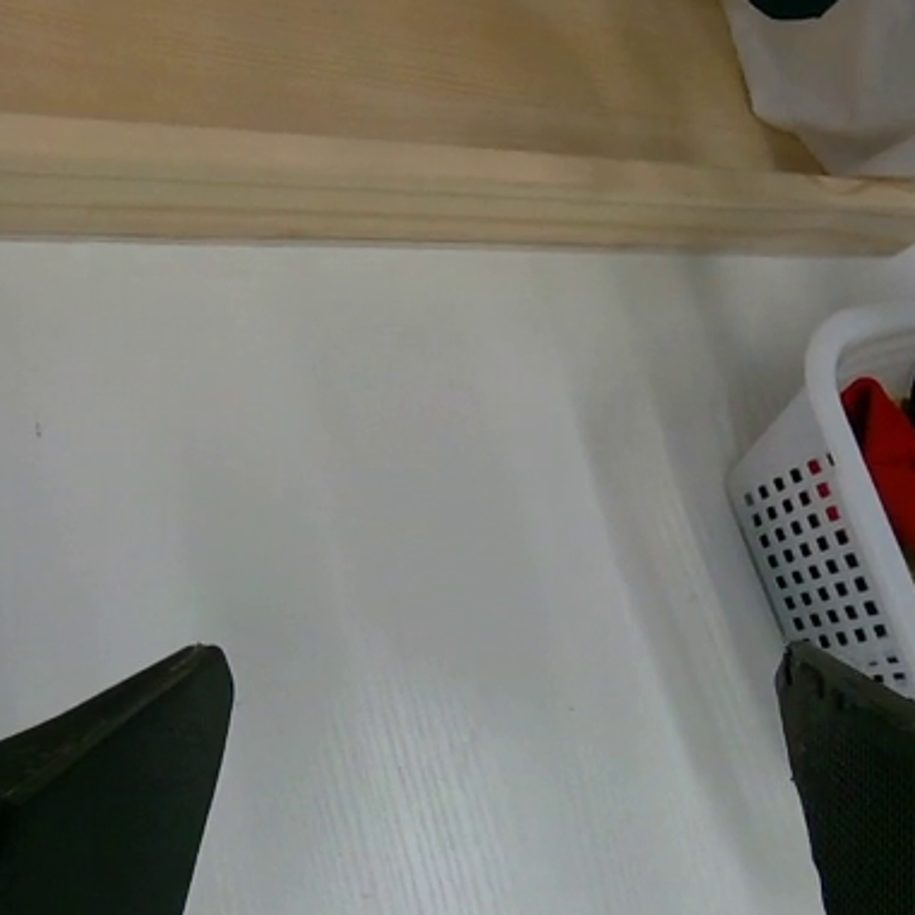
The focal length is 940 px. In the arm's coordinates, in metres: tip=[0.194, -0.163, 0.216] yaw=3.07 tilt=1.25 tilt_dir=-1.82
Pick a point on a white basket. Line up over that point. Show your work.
White basket: pixel (829, 563)
Spot straight below the gripper: (226, 777)
Gap right in the image ~ 0.235 m
Gap up in the image ~ 0.095 m
Image right, in the arm's axes = (cos(yaw), sin(yaw)) = (cos(3.07), sin(3.07)) = (-0.997, 0.072)
Image up, in the arm's axes = (-sin(yaw), cos(yaw)) = (-0.072, -0.997)
Move = gap right * image right + gap up * image up = 0.235 * (-0.997, 0.072) + 0.095 * (-0.072, -0.997) = (-0.241, -0.078) m
Target = tip + move = (0.194, -0.163) + (-0.241, -0.078) = (-0.047, -0.241) m
Distance to move = sqrt((-0.241)**2 + (-0.078)**2) = 0.253 m
Lined up before moving (within 0.02 m)? 0.253 >= 0.02, so no
